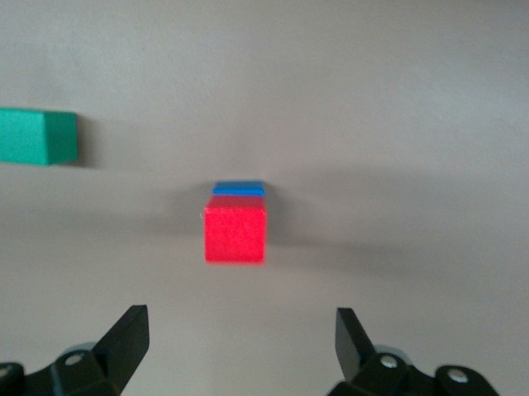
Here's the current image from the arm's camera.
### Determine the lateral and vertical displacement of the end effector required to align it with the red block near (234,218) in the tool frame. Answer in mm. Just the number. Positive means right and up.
(-14, 34)

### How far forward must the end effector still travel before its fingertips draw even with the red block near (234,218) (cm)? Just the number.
9.8

